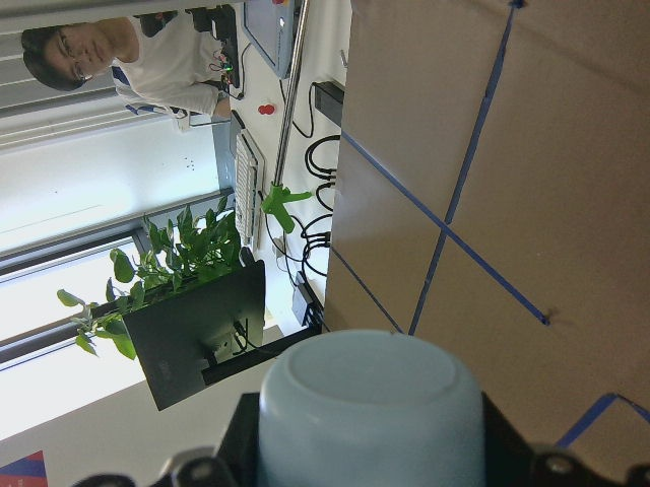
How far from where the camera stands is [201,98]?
5.293ft

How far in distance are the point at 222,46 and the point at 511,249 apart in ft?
3.229

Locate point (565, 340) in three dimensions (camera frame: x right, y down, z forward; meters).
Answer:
(0.235, 0.096, 0.465)

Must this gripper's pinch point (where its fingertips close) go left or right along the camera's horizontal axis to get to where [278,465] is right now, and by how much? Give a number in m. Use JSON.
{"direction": "left", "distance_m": 0.023}

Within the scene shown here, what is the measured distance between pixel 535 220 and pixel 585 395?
0.181 meters

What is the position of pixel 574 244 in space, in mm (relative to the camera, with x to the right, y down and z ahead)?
(220, 0, 420)

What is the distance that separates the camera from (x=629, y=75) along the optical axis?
33.5 cm

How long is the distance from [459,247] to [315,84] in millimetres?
442

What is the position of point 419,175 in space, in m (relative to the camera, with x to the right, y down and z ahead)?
(0.114, -0.084, 0.579)

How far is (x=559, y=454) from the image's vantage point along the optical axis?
11.0 centimetres

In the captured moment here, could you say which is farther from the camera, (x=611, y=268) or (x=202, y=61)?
(x=202, y=61)

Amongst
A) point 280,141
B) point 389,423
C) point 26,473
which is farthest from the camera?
point 26,473

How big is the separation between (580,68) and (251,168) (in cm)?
98.8

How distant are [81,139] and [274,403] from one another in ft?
12.435

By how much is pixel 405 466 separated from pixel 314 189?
942 mm

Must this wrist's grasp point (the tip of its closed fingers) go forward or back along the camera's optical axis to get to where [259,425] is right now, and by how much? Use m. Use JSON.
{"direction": "back", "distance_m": 0.034}

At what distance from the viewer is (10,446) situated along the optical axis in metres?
2.324

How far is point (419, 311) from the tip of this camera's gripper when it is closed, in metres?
0.539

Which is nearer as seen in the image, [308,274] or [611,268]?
[611,268]

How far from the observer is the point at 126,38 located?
54.60 inches

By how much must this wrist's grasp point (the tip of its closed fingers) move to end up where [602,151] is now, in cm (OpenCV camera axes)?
(20.5, -13.0, 21.1)

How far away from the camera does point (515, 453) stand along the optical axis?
114 millimetres

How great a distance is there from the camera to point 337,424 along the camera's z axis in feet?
0.331

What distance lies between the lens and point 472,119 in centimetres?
47.7

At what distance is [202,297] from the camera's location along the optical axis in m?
1.032

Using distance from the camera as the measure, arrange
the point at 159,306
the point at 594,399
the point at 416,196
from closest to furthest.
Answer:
the point at 594,399
the point at 416,196
the point at 159,306

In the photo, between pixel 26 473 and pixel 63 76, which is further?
pixel 26 473
